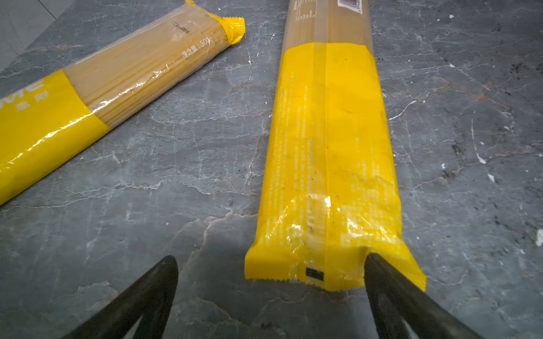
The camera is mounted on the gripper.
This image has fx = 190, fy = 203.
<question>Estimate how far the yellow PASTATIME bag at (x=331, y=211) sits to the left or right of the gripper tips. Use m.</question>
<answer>right by 0.032 meters</answer>
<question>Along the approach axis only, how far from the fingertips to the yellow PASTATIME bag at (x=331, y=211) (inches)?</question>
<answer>0.7 inches</answer>
